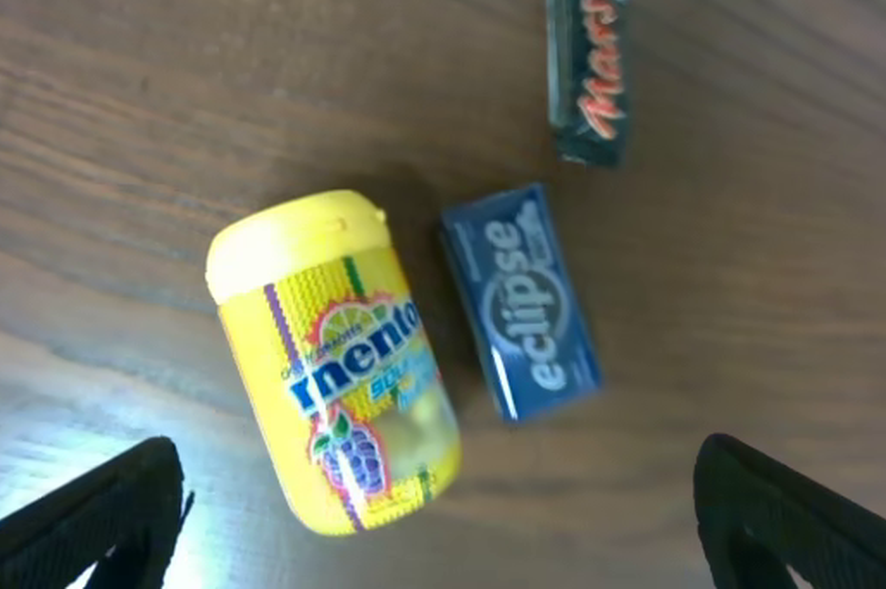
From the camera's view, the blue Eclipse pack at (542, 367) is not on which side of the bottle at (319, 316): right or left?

Left

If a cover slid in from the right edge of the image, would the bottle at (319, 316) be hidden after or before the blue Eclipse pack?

After

